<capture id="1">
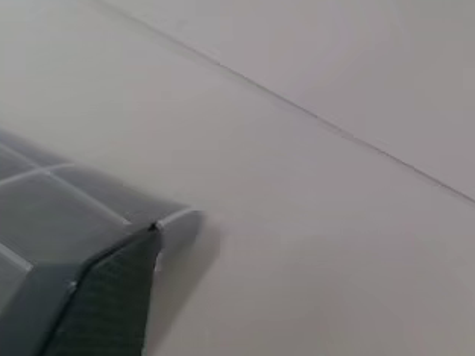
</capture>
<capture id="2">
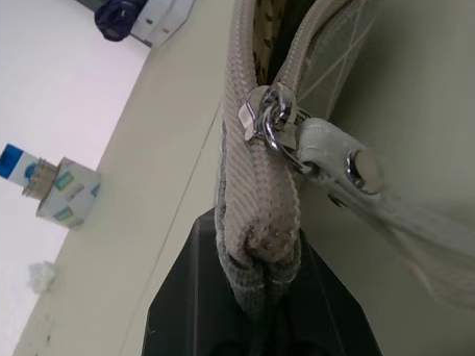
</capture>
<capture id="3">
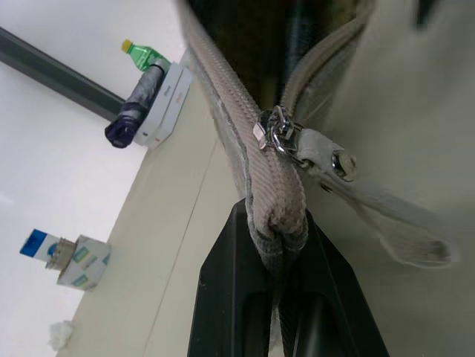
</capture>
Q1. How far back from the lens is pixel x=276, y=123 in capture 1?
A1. Around 297 mm.

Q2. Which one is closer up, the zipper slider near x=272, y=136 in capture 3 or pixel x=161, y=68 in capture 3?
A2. The closer one is the zipper slider near x=272, y=136 in capture 3.

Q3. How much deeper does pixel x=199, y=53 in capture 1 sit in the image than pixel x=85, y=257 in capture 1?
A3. About 271 mm further away.

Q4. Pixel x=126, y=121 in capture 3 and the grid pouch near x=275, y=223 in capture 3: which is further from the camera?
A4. The farther one is pixel x=126, y=121 in capture 3.

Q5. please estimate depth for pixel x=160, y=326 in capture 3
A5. I'd say 265 mm.

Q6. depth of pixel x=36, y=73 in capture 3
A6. It's 839 mm away.

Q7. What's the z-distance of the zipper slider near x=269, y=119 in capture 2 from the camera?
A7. It's about 67 mm away.

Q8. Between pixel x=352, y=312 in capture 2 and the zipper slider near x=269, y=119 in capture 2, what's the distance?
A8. The distance is about 32 mm.

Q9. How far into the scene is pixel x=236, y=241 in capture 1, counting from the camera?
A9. Depth: 223 mm.

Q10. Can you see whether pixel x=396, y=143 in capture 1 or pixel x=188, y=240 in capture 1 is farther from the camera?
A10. It's pixel x=396, y=143 in capture 1.

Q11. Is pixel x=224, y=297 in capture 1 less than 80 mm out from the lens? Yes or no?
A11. No

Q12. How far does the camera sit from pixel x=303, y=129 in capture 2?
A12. It's roughly 66 mm from the lens.

